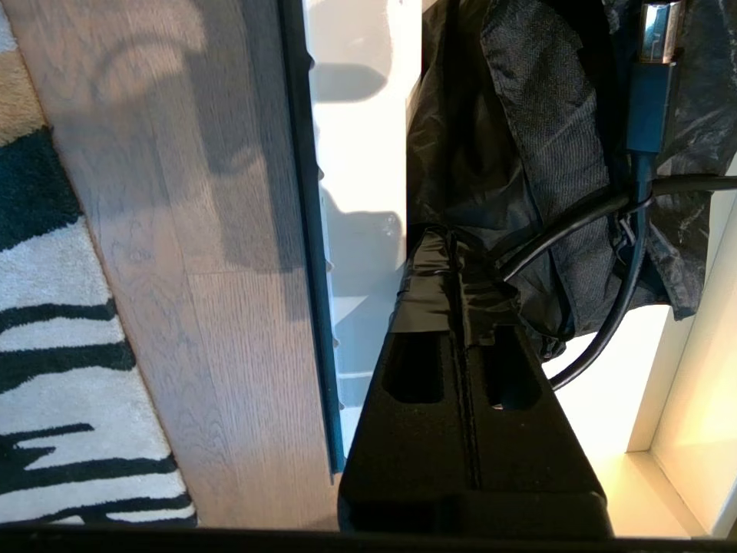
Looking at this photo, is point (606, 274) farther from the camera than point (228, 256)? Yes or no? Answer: No
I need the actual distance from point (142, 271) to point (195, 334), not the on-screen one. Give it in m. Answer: 0.097 m
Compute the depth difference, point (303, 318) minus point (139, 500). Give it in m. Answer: -0.113 m
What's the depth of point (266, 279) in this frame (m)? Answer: 0.578 m
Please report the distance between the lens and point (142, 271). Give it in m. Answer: 0.558 m
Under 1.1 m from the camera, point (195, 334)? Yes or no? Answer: Yes
